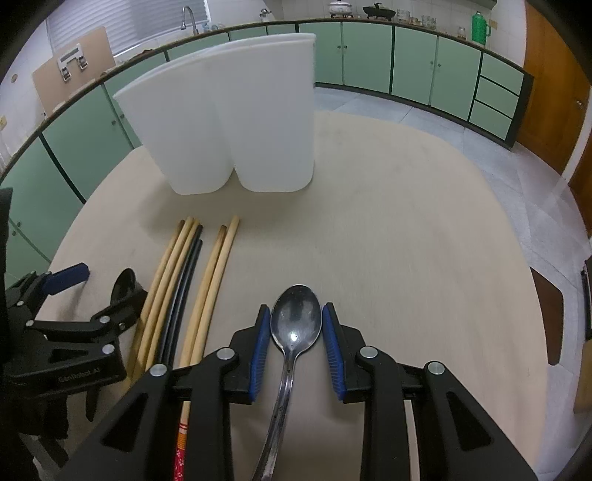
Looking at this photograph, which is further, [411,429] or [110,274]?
[110,274]

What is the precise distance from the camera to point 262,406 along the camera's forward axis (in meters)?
0.097

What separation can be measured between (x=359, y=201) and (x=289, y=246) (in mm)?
66

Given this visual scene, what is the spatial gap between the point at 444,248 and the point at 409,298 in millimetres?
51

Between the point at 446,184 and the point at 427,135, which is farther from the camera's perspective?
the point at 427,135

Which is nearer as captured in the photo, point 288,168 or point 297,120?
point 297,120

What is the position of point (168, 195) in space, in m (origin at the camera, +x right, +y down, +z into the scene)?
(-0.131, -0.058, 0.202)

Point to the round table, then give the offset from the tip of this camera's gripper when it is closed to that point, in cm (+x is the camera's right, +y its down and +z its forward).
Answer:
(407, 229), offset (7.9, -5.2, 2.0)

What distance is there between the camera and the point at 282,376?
0.105 metres

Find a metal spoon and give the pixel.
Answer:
(294, 326)

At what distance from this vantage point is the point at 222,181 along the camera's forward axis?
190 mm

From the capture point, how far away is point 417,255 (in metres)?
0.136

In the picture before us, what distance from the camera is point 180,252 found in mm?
158

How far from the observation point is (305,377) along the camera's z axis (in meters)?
0.104

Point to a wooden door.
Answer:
(555, 93)

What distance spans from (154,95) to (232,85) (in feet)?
0.184

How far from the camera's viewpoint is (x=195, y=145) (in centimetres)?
14.9

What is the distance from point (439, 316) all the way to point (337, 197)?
114mm

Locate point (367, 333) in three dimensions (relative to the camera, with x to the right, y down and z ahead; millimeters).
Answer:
(39, 44, 114)

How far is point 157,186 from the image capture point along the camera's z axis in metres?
0.216
